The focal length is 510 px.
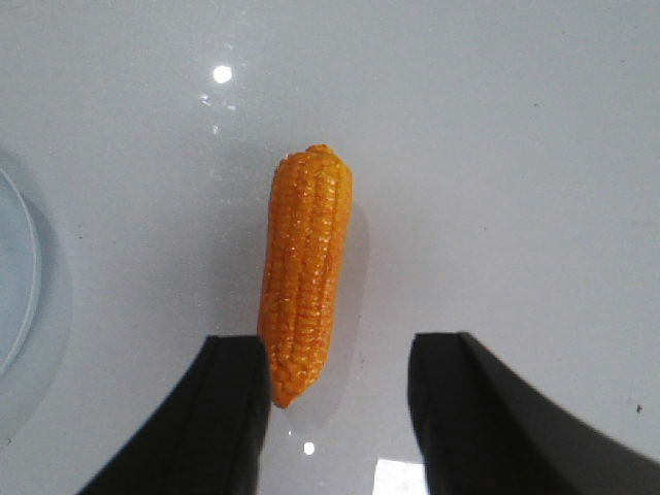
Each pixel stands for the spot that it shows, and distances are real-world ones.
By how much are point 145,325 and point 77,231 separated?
0.072m

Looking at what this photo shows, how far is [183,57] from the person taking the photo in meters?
0.329

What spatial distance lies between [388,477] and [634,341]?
0.156 meters

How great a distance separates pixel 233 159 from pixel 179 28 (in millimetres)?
98

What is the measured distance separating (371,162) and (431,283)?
3.20 inches

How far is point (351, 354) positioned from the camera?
28.9 centimetres

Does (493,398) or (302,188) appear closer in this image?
(493,398)

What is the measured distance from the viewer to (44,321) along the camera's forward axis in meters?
0.297

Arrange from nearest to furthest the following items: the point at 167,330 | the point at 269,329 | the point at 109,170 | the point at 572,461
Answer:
the point at 572,461, the point at 269,329, the point at 167,330, the point at 109,170

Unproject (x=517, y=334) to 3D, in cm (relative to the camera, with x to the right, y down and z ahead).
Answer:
(10.7, 5.6, 28.8)

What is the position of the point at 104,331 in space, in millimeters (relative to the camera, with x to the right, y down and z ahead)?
(-128, 55, 295)

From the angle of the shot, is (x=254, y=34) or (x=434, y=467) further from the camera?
(x=254, y=34)

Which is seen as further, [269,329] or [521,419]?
[269,329]

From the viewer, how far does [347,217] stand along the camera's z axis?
0.893 feet

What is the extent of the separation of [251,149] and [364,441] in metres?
0.183

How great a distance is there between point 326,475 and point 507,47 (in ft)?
0.912

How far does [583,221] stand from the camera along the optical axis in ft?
0.986

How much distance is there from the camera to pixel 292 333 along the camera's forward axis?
0.253m

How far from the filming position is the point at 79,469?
0.919 ft

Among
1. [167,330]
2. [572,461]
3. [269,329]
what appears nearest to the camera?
[572,461]

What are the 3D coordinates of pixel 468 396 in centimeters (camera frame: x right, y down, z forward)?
(2.5, 2.9, 9.2)

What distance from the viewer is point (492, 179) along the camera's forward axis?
1.006 ft

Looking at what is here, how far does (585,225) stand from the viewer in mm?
300
